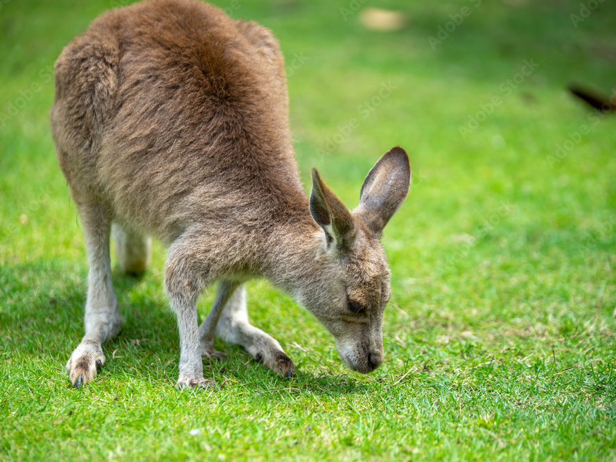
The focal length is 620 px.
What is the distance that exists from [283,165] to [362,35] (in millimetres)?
10015

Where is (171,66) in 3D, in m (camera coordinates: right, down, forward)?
(-0.78, -0.93, 3.51)

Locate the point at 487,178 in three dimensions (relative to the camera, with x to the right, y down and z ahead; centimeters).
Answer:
(207, -61, 713)

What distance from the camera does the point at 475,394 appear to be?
3.18 meters

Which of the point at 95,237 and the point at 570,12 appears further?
the point at 570,12

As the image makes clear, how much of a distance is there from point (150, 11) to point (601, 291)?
11.9 feet

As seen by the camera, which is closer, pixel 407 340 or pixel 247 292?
pixel 407 340

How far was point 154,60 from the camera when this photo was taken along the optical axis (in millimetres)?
3512

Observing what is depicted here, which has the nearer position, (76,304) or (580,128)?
(76,304)

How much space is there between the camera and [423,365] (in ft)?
11.9

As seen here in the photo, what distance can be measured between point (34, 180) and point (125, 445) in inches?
163

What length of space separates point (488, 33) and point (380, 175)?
10978 millimetres

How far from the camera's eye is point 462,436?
2.77m

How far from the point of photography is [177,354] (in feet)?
11.7

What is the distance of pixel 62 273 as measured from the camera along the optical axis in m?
4.53

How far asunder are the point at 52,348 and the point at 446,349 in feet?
7.66

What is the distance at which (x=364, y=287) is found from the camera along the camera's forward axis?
3185 millimetres

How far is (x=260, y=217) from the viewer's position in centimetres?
333

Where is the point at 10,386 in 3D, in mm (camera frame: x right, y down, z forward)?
(-1472, 770, 3050)

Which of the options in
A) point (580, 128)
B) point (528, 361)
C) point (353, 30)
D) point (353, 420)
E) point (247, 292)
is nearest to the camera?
point (353, 420)

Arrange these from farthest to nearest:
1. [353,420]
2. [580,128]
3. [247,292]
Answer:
[580,128], [247,292], [353,420]

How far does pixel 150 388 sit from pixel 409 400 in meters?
1.31

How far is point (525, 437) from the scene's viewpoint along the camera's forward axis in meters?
2.77
